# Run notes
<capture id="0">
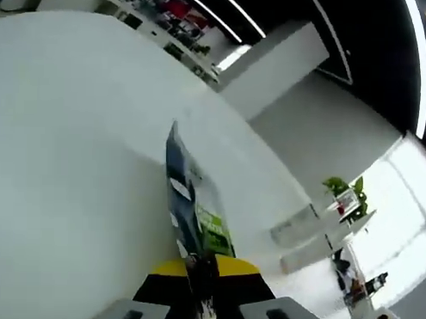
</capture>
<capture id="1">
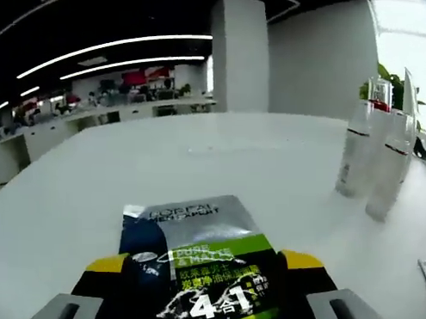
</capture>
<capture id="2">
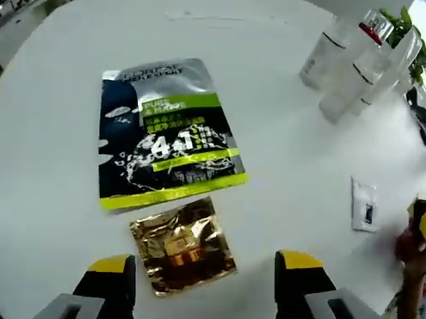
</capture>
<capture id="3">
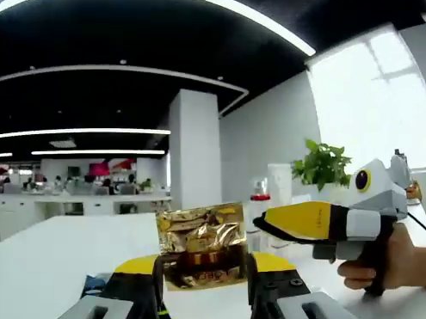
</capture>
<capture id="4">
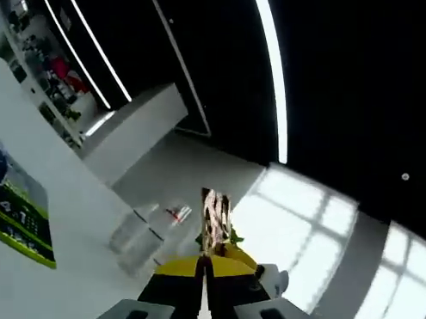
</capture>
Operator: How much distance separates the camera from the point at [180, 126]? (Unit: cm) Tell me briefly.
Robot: Roughly 394.6 cm.
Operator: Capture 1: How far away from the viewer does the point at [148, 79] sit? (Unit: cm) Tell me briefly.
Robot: Its depth is about 431.3 cm.
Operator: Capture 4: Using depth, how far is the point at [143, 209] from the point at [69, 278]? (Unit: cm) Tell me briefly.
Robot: I'd say 20.1 cm.
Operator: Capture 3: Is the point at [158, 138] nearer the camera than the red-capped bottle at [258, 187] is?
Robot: no
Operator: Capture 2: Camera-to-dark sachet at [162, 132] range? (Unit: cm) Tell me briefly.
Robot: Around 15.1 cm.
